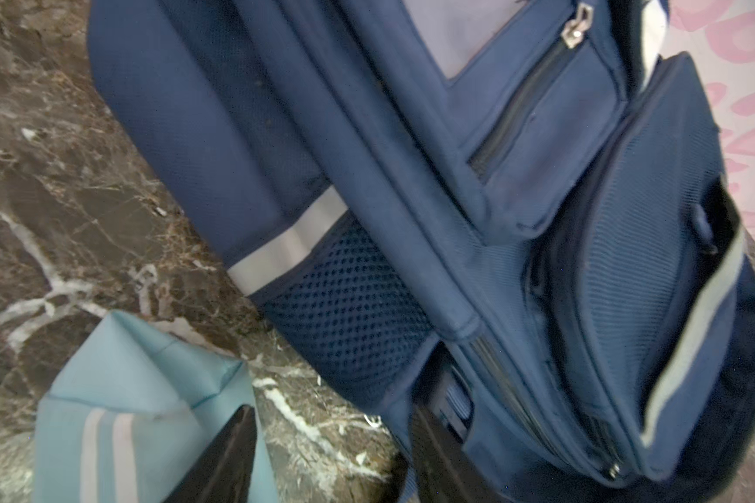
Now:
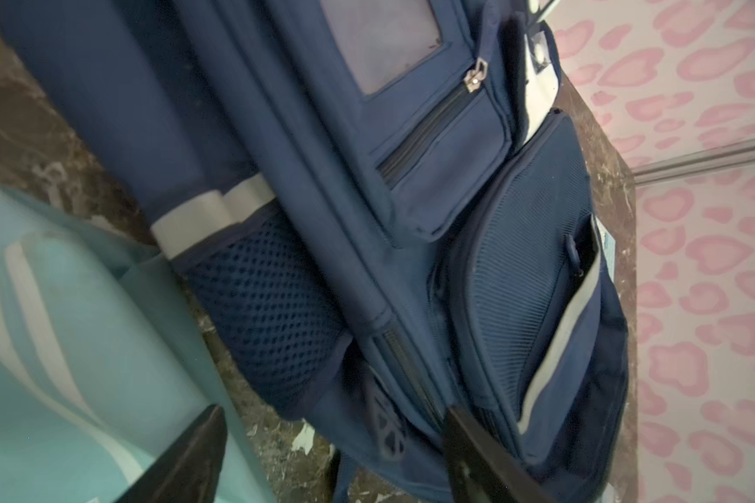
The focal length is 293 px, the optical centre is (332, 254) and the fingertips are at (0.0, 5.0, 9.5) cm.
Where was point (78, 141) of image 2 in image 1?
[172, 240]
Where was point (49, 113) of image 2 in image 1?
[151, 216]
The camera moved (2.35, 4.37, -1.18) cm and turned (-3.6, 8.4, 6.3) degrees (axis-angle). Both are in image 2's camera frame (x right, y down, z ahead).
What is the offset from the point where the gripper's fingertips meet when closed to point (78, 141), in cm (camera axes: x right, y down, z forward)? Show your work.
Match in image 1: (172, 240)
Lens distortion: small
With the camera's turn undone = (172, 240) rotated by (3.6, -8.4, -6.3) degrees = (109, 241)
Disparity in y = 241 - 141 = 100 px
Pixels from centre = 241 - 254 = -13 px
Depth = (focal length · move down - pixels from centre · move ahead) / disparity = (293 · 4.37 - (-13) · (-1.18)) / 100 = (1280.41 - 15.34) / 100 = 1265.07 / 100 = 12.7 cm
Right of the camera ≈ -11.0 cm
Down from the camera ≈ -4.6 cm
From the fingertips = (right, down, depth) - fingertips = (-11.0, -4.6, 12.7) - (0.0, 5.0, 9.5) = (-11.0, -9.6, 3.2) cm
Between the fingers? no
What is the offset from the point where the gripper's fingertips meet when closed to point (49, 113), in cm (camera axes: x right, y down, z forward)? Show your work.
Match in image 1: (151, 216)
Lens distortion: small
With the camera's turn undone = (151, 216) rotated by (3.6, -8.4, -6.3) degrees = (79, 217)
Disparity in y = 217 - 113 = 104 px
Pixels from centre = 217 - 254 = -37 px
Depth = (focal length · move down - pixels from centre · move ahead) / disparity = (293 · 4.37 - (-37) · (-1.18)) / 104 = (1280.41 - 43.66) / 104 = 1236.75 / 104 = 11.9 cm
Right of the camera ≈ -11.5 cm
Down from the camera ≈ -5.4 cm
From the fingertips = (right, down, depth) - fingertips = (-11.5, -5.4, 11.9) - (0.0, 5.0, 9.5) = (-11.5, -10.4, 2.4) cm
Between the fingers? no
